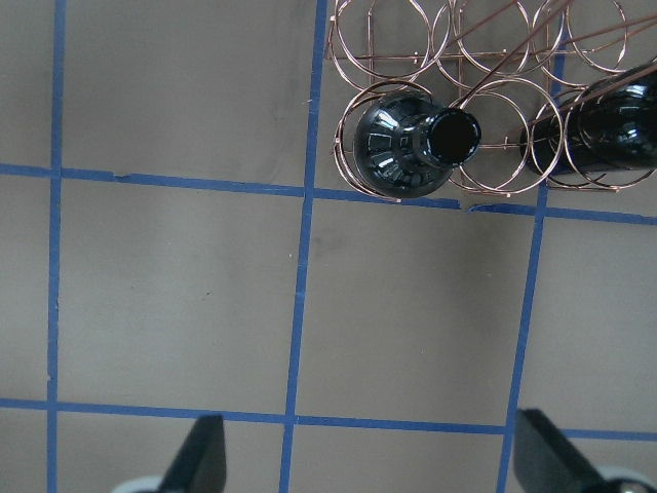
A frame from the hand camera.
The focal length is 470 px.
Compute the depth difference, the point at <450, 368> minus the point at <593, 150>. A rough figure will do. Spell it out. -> One hundred fifty-seven millimetres.
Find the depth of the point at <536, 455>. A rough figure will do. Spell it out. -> One hundred twenty-nine millimetres.
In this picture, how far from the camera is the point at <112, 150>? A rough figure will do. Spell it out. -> Four hundred fifty-seven millimetres.
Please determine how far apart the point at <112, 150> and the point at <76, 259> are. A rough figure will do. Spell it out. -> One hundred fourteen millimetres.
